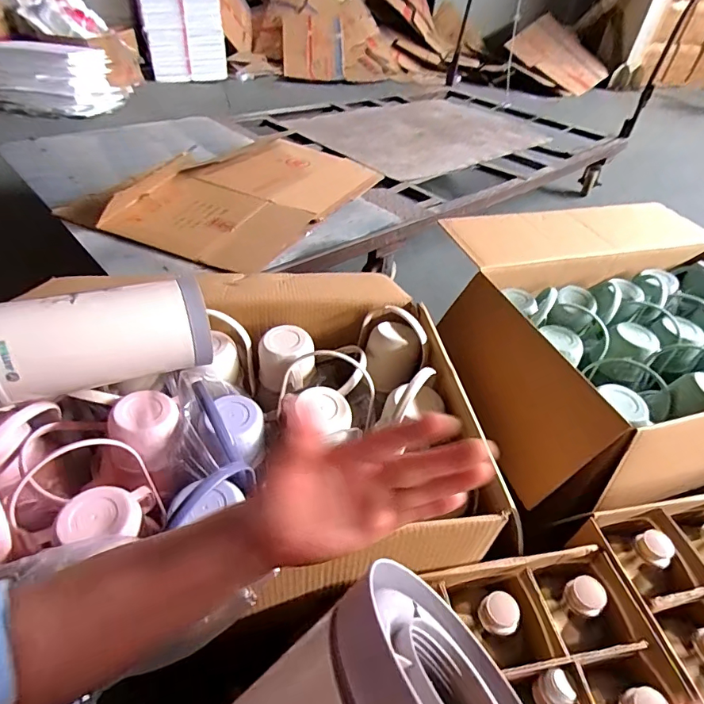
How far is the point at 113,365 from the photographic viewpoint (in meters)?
0.62

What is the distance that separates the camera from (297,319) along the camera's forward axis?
82.7 centimetres

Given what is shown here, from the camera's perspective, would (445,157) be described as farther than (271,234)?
Yes

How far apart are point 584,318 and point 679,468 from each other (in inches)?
12.56

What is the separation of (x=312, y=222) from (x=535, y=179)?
1083mm

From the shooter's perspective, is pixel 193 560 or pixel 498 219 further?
pixel 498 219

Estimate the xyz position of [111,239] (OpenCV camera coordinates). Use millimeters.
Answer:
(-656, -308, 1214)

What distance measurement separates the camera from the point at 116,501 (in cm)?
54.8

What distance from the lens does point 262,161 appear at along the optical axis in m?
1.58

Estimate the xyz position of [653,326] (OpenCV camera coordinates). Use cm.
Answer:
(63.7, -5.4, 94.0)

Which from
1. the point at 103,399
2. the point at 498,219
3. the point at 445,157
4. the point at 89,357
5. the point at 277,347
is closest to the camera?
the point at 89,357

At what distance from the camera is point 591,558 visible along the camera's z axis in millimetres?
615

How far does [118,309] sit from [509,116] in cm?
255.9

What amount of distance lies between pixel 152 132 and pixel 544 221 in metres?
1.51

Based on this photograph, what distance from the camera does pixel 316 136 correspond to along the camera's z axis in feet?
6.47

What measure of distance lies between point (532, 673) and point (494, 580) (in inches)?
4.58

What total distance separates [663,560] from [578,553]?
0.11 meters

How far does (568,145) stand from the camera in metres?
2.29

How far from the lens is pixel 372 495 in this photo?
0.29 meters

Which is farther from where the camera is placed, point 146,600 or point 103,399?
point 103,399

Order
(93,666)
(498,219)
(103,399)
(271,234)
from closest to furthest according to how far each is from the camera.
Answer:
(93,666) < (103,399) < (498,219) < (271,234)

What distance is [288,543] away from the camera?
28.8 centimetres

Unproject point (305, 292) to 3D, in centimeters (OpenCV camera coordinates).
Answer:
(-8.5, -11.0, 81.6)
